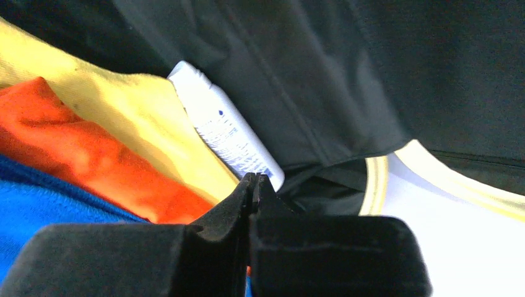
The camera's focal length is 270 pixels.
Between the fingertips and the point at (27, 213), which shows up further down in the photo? The point at (27, 213).
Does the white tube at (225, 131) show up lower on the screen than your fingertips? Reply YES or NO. NO.
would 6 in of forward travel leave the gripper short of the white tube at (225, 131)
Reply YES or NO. NO.
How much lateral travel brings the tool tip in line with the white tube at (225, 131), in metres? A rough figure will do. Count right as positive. -0.03
